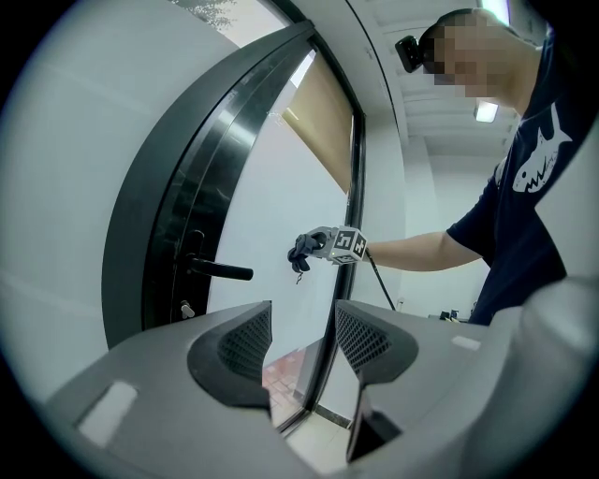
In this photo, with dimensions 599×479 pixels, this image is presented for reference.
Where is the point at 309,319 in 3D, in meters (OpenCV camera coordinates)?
(0.036, 0.365, 0.573)

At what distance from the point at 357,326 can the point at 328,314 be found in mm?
779

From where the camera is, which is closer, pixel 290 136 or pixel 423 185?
pixel 290 136

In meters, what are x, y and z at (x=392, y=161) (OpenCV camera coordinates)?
(0.663, -0.553, 0.851)

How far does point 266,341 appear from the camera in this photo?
0.08 m

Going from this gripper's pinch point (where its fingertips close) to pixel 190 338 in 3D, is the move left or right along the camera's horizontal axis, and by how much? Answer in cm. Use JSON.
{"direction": "left", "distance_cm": 4.8}

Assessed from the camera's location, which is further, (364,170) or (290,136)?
(364,170)

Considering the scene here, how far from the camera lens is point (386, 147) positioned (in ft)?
2.93

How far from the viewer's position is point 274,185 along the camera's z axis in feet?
1.27

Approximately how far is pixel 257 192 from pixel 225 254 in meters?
0.17

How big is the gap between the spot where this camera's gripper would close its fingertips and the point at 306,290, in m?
0.46

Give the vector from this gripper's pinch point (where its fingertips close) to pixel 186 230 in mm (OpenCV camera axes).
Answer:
(-196, -64, 85)

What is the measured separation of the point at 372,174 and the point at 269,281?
3.251ft

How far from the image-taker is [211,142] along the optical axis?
7.98 inches

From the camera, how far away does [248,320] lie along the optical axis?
6.4 centimetres

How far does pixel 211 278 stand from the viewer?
0.27m

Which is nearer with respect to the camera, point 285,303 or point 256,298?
point 256,298

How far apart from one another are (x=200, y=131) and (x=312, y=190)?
410 millimetres

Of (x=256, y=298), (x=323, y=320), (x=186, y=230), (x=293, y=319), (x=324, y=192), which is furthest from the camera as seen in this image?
(x=323, y=320)

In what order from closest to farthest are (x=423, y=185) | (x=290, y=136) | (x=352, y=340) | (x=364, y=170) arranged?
(x=352, y=340) < (x=290, y=136) < (x=364, y=170) < (x=423, y=185)

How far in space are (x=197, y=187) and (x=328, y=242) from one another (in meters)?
0.33

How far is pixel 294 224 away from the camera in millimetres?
465

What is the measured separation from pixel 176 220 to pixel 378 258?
1.544 ft

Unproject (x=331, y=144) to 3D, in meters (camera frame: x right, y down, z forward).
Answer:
(0.149, -0.454, 0.611)

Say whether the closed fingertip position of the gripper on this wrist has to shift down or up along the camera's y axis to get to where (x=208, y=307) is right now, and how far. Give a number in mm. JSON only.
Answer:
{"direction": "down", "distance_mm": 98}

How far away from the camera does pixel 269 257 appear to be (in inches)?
15.37

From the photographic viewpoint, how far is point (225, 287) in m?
0.29
